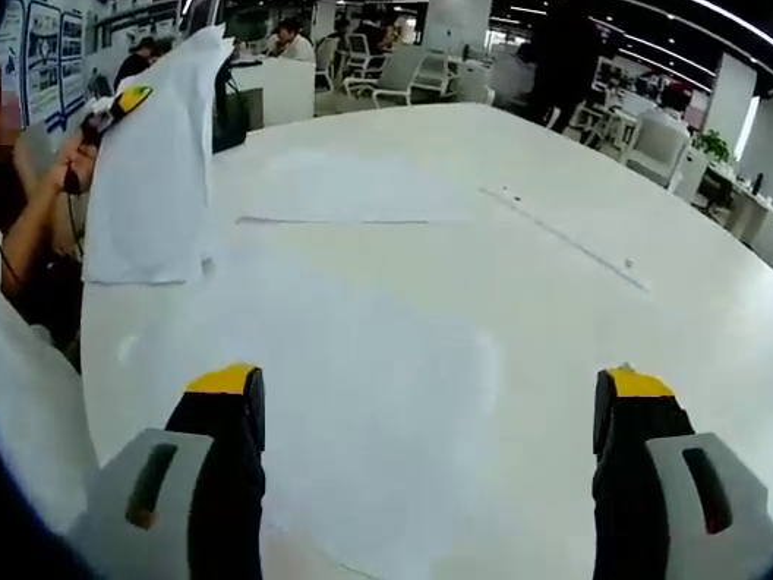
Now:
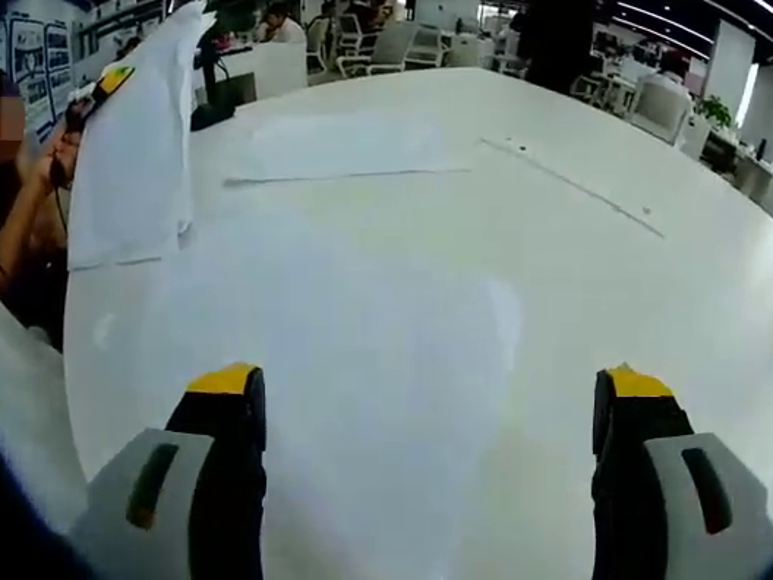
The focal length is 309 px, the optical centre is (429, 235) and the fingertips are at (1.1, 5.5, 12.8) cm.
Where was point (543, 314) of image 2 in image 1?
[526, 363]
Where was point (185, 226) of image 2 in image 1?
[204, 259]
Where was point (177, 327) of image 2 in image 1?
[200, 351]
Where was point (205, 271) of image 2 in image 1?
[220, 301]
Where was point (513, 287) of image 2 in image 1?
[499, 338]
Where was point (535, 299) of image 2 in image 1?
[518, 349]
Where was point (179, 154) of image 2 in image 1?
[201, 188]
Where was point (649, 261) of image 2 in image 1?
[628, 315]
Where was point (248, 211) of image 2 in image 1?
[262, 249]
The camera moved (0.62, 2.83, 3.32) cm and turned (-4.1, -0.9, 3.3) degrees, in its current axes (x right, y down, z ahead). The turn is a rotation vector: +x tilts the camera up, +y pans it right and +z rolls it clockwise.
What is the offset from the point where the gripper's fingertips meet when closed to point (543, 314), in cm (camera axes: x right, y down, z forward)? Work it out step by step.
In image 1: (526, 363)
Lens distortion: too large to triangulate
Depth: about 20.2 cm
Right of the camera: about 8.1 cm
Down from the camera: about 5.6 cm
From the fingertips = (right, down, depth) - fingertips = (8.1, 5.6, 20.2) - (1.1, 5.5, 12.8) = (7.0, 0.1, 7.4) cm
If I closed now, would that point be between the fingertips? no
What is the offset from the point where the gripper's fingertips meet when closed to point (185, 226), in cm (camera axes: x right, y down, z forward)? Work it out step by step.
In image 1: (204, 259)
Lens distortion: too large to triangulate
Depth: about 21.5 cm
Right of the camera: about -22.1 cm
Down from the camera: about -0.8 cm
From the fingertips = (right, down, depth) - fingertips = (-22.1, -0.8, 21.5) - (1.1, 5.5, 12.8) = (-23.2, -6.3, 8.7) cm
If I closed now, would that point be between the fingertips? no
